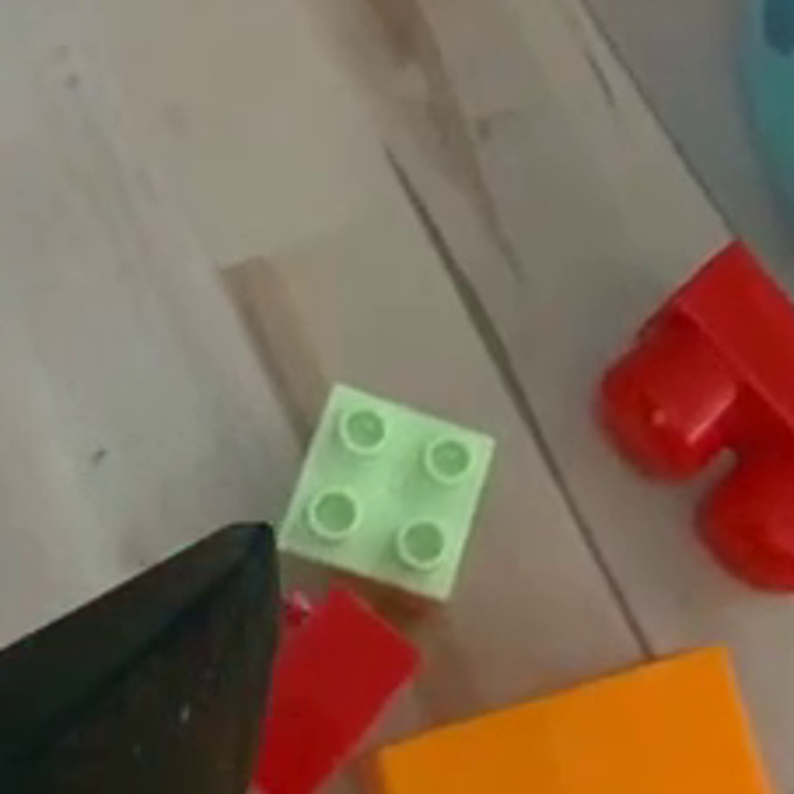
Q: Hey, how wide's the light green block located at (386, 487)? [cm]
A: About 3.1 cm
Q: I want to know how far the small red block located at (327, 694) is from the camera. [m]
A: About 0.177 m
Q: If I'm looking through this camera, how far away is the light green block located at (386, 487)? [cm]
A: About 20.2 cm
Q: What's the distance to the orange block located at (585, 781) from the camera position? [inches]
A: About 7.2 in
